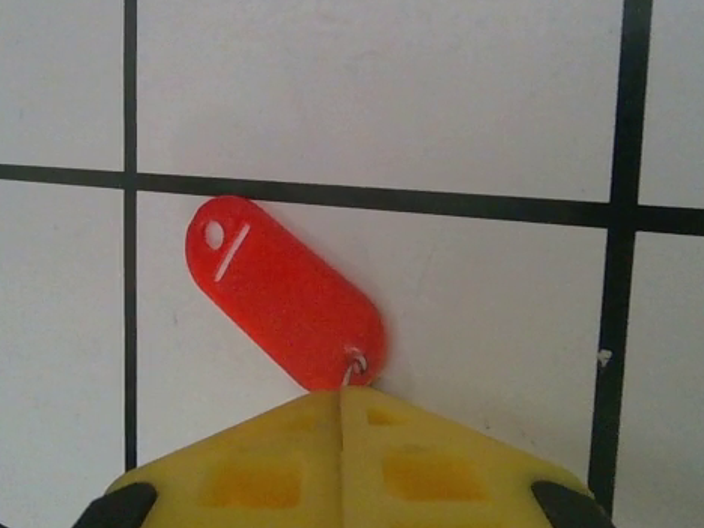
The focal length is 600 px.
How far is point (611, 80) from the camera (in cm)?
8.9
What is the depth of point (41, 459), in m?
0.154
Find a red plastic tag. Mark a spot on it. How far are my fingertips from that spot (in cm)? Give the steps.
Where the fingertips would meet: pixel (342, 421), depth ≈ 9.3 cm
Red plastic tag: pixel (310, 319), depth ≈ 11.2 cm
Forward = object depth - fingertip depth = 11.2 - 9.3 = 1.9 cm
Right of the fingertips ≈ -0.6 cm
Down from the fingertips ≈ -1.2 cm
Distance = sqrt(forward^2 + right^2 + down^2) = sqrt(1.9^2 + (-0.6)^2 + (-1.2)^2) = 2.3 cm
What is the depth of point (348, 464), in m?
0.067
